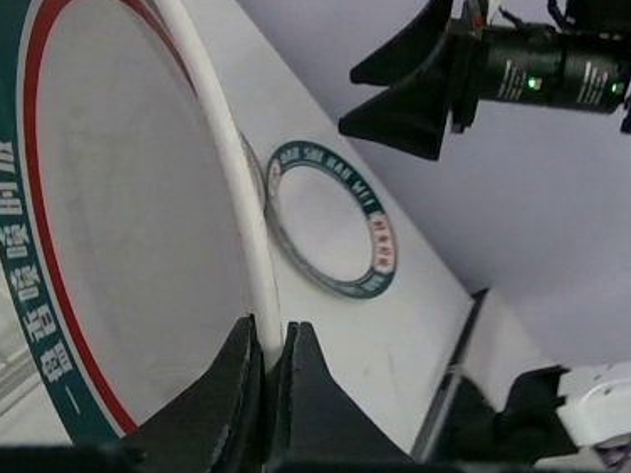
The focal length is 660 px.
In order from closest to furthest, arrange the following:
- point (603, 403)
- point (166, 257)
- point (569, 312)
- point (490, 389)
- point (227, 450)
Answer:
point (227, 450)
point (166, 257)
point (603, 403)
point (490, 389)
point (569, 312)

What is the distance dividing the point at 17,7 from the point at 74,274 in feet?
0.28

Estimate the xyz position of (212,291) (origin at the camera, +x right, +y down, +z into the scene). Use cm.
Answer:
(-2.7, 1.4, 16.9)

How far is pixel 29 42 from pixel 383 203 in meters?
0.69

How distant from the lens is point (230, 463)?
72 mm

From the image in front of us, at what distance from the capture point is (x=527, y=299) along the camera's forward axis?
0.93 meters

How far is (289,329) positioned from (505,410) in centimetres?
59.3

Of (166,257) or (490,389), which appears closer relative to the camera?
(166,257)

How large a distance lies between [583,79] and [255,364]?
0.43 meters

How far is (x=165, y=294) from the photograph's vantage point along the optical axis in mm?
188

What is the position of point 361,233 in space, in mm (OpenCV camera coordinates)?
(55, -3, 785)

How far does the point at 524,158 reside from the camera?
840mm

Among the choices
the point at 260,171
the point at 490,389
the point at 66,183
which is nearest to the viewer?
the point at 66,183

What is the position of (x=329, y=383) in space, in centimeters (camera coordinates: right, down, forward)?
(0.2, 2.3, 10.2)

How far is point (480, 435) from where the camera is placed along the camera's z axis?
691mm

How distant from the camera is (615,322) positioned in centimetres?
89.7

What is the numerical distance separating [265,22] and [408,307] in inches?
16.72

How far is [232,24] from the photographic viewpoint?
81.7 centimetres

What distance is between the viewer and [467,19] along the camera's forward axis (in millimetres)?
450

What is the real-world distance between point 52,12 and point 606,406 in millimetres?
583

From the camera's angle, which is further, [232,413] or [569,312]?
[569,312]

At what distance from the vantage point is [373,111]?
0.49m

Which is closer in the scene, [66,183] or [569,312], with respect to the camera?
[66,183]
